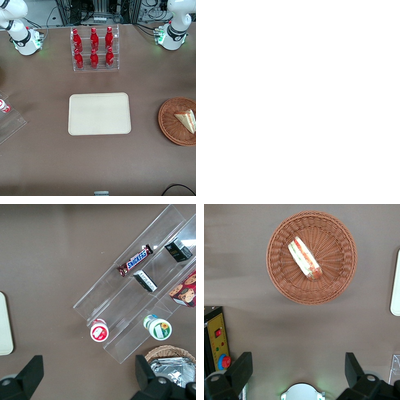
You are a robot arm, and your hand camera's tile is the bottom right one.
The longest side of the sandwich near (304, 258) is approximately 142 millimetres.
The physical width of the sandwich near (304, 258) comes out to 50 millimetres.
